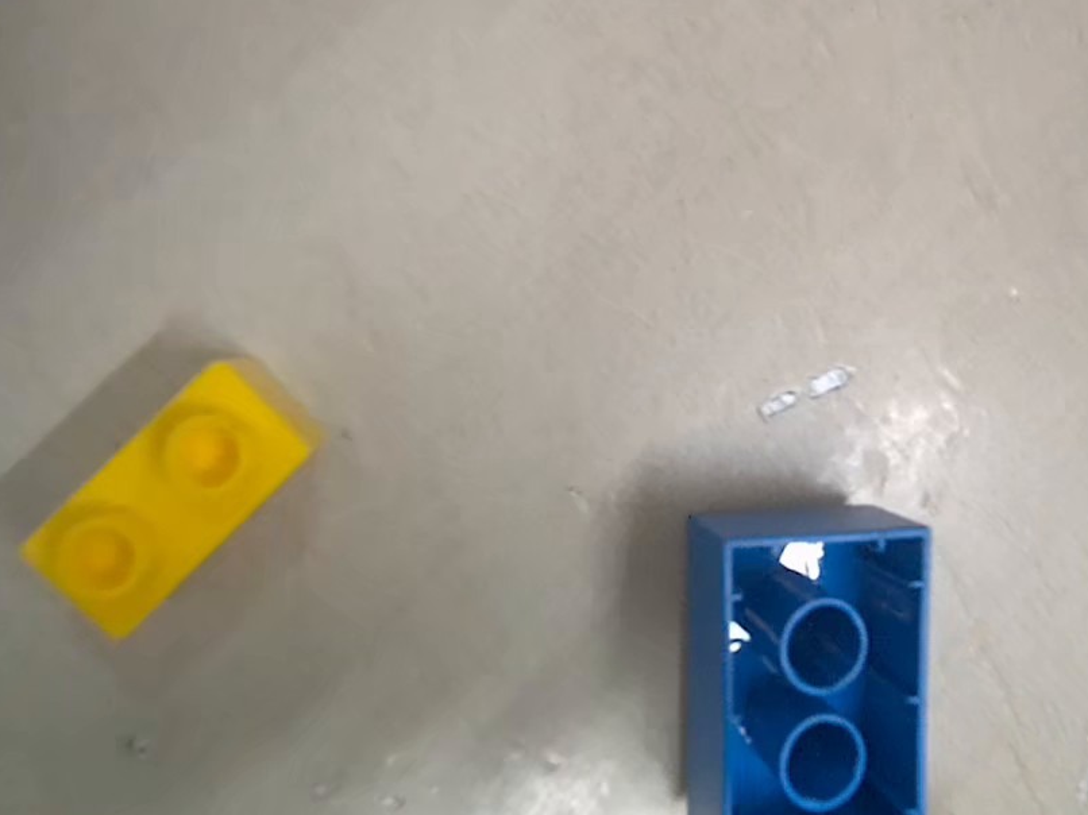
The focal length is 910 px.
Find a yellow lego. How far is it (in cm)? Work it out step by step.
Location: (184, 485)
Opposite edges: (122, 449), (218, 547)
Size in pixels = √((218 - 122)² + (547 - 449)²) = 137 px
Physical size ≈ 1.5 cm
Depth = focal length · physical size / size in pixels = 910 · 1.5 / 137 = 10.0 cm
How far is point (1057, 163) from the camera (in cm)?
15.6
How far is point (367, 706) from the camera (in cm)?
13.6
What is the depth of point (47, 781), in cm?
12.7
